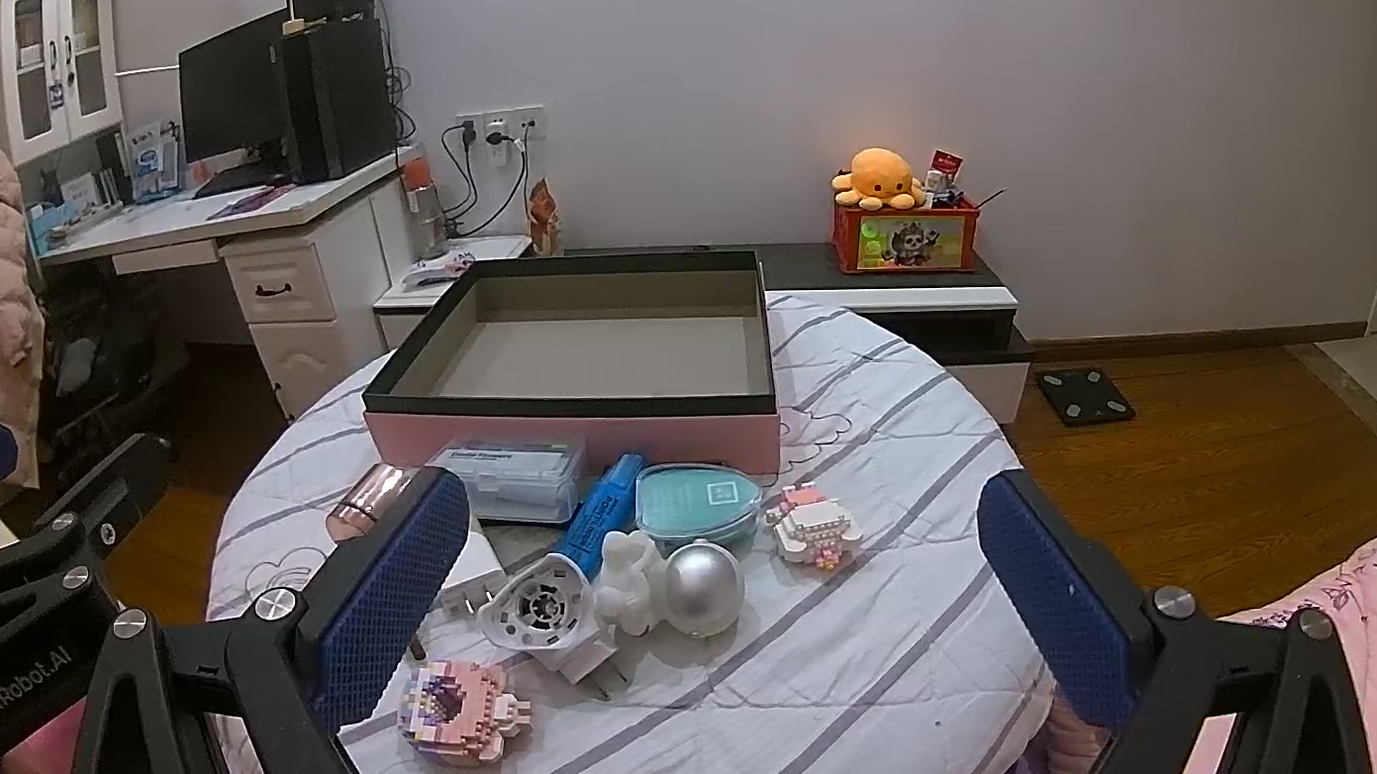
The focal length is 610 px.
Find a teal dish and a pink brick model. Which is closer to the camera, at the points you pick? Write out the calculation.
Teal dish: pixel (683, 501), depth ≈ 32.1 cm
Pink brick model: pixel (458, 712), depth ≈ 20.8 cm
Comparison: 20.8 < 32.1
Closer to the camera: pink brick model
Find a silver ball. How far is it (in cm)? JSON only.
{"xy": [706, 586], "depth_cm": 26.2}
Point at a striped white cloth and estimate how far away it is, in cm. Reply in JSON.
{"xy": [810, 756], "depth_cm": 20.3}
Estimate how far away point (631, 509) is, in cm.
33.2
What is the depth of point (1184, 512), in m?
1.109
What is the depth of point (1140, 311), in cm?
166.6
